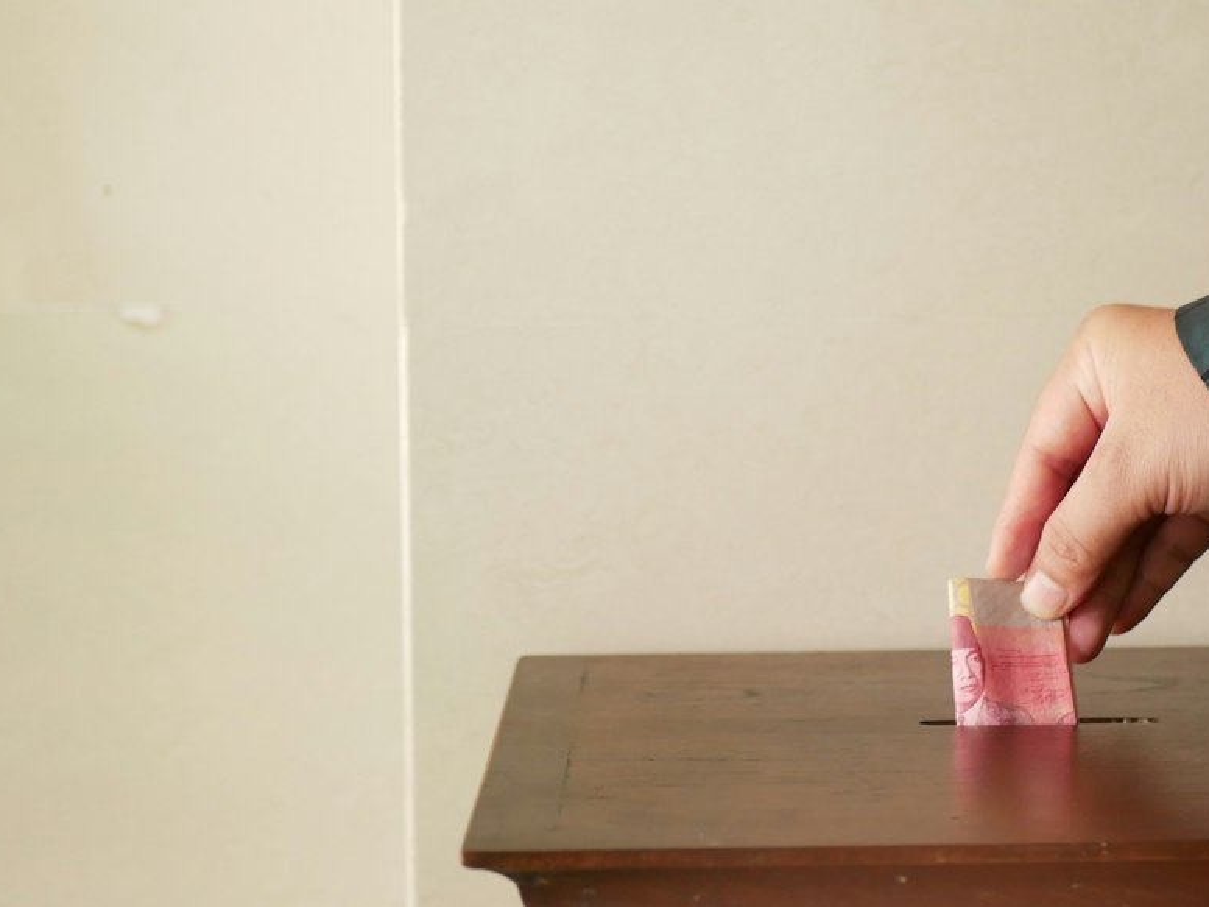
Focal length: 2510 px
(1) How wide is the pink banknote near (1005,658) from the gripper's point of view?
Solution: 61 mm.
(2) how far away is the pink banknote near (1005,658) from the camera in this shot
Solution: 929 mm.
